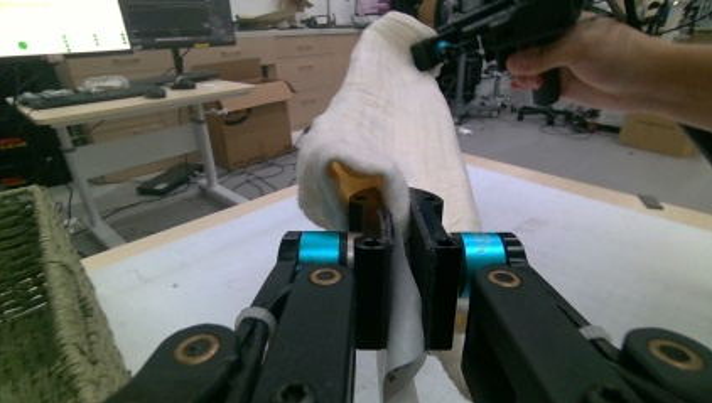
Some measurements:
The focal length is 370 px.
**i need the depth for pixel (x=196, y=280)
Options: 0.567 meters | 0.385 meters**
0.385 meters

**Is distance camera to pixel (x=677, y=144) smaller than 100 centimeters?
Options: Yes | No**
No

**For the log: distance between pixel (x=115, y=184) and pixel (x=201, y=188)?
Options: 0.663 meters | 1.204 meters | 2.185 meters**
0.663 meters

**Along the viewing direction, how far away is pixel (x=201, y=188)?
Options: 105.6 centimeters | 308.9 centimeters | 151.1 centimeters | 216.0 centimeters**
216.0 centimeters

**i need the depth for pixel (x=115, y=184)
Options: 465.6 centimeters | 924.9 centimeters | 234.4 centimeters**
234.4 centimeters

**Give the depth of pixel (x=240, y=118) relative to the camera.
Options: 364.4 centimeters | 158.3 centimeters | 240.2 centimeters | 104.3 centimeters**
240.2 centimeters

